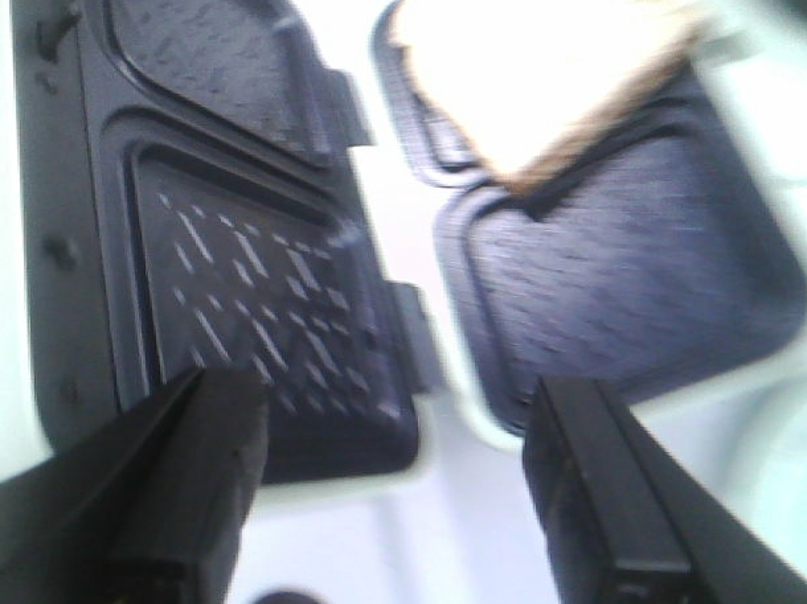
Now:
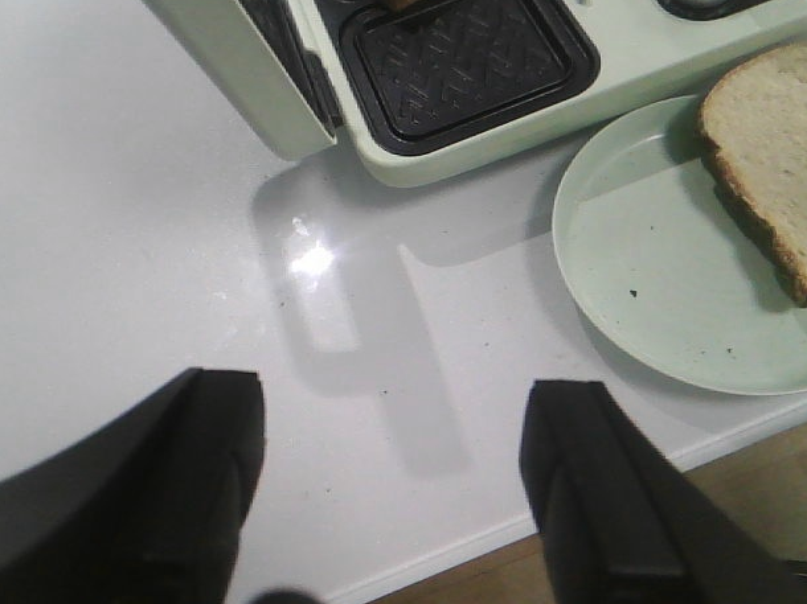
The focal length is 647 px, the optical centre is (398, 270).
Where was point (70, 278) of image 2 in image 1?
hidden
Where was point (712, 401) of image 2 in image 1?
out of view
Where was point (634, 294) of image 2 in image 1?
out of view
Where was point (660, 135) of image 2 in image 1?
out of view
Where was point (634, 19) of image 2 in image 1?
out of view
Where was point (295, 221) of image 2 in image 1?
hidden
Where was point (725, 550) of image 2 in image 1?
on the gripper
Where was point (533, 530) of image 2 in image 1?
out of view
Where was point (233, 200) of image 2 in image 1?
hidden
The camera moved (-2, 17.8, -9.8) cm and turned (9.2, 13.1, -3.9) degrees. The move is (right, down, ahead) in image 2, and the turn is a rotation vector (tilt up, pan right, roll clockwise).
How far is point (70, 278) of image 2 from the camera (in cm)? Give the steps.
Same point in image 1: hidden, so can't triangulate
Depth by eye: about 42.7 cm
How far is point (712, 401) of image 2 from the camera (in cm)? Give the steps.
Same point in image 1: out of view, so can't triangulate
Depth by eye: about 33.6 cm
